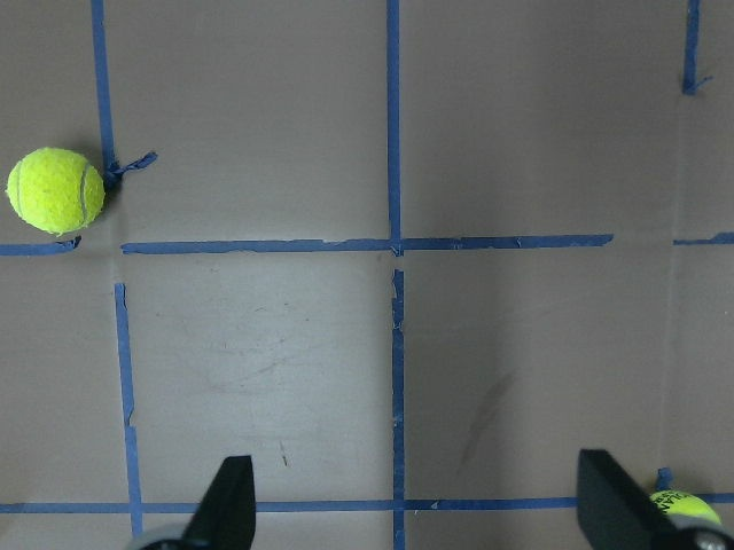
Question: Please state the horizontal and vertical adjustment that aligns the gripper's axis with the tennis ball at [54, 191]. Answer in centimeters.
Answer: 24.7 left, then 9.5 up

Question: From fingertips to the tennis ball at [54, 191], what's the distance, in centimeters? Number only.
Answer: 36.0

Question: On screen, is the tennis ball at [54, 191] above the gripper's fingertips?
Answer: yes

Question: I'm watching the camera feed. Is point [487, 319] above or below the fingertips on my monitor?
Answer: above

